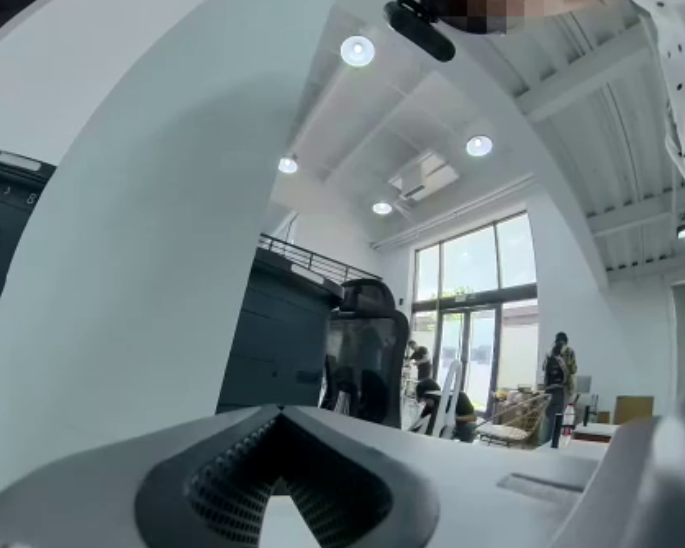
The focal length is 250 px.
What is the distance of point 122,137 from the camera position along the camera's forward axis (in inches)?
5.95

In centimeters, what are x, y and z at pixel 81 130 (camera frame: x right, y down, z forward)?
(-23.0, -14.0, 12.8)

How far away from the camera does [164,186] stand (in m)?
0.17

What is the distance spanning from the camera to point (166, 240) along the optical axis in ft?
0.54

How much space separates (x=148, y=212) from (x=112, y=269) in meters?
0.06

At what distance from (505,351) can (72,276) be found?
19.971ft

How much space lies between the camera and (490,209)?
215.75 inches

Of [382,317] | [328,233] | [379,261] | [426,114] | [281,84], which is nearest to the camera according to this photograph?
[281,84]

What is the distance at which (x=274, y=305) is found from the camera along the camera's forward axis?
0.67 m

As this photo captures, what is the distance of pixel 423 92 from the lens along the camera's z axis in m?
4.30

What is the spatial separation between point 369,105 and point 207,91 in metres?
5.81

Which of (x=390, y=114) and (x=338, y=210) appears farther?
(x=338, y=210)

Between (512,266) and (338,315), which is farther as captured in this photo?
(512,266)

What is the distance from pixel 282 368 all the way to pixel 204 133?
62.6cm

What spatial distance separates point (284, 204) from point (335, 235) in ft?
5.61

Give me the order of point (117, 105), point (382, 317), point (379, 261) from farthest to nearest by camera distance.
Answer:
point (379, 261)
point (382, 317)
point (117, 105)

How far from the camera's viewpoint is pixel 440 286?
669.8 centimetres

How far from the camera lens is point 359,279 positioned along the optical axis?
1.15 metres

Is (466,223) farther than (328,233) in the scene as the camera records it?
No

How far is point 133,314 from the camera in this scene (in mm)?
142

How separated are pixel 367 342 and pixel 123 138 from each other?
1029mm

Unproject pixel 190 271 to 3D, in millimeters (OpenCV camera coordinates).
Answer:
(-120, -3, 173)

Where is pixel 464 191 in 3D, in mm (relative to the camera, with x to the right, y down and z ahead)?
(2964, -1952, 5732)
